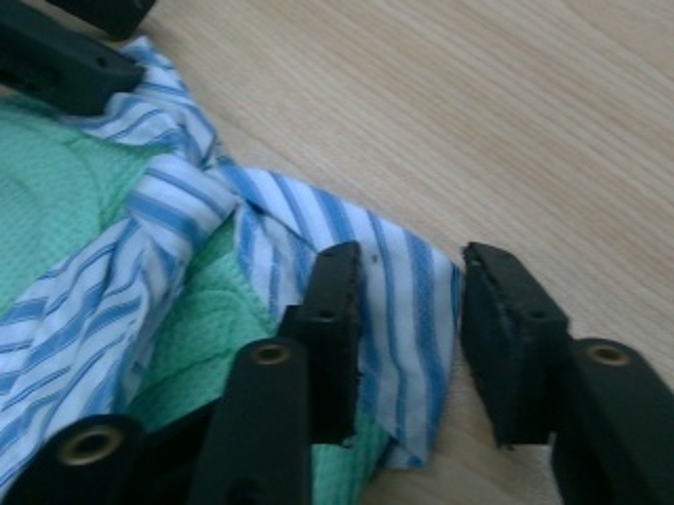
Let me know the depth of the spot at [483, 392]. I'd say 8.0 cm.
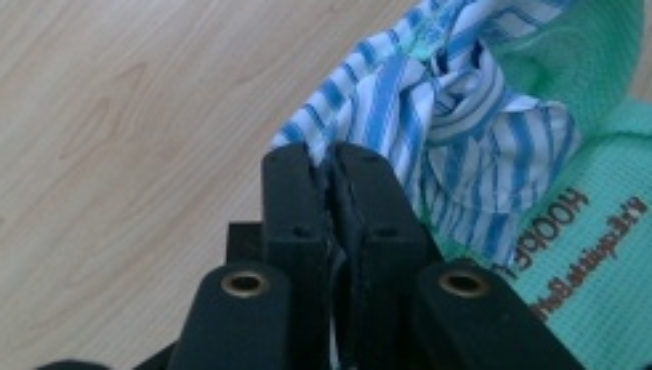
Let me know the depth of the spot at [323, 331]. I'd say 8.1 cm.
